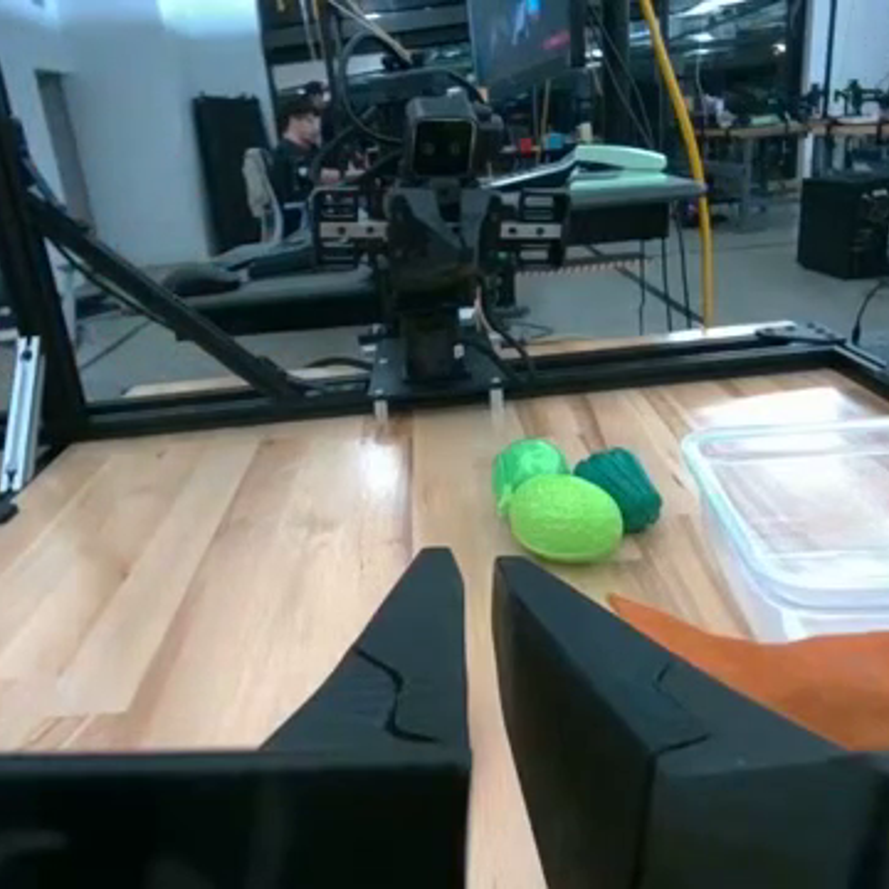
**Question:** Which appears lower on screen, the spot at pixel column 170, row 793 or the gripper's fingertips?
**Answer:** The spot at pixel column 170, row 793.

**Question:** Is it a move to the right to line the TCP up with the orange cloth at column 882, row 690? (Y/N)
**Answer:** Y.

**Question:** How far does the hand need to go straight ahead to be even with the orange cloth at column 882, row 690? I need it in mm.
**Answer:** 123 millimeters.

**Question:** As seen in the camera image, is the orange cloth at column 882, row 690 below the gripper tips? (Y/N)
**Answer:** Y.

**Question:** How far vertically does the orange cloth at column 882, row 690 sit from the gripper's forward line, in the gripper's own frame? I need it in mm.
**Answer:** Down by 110 millimeters.

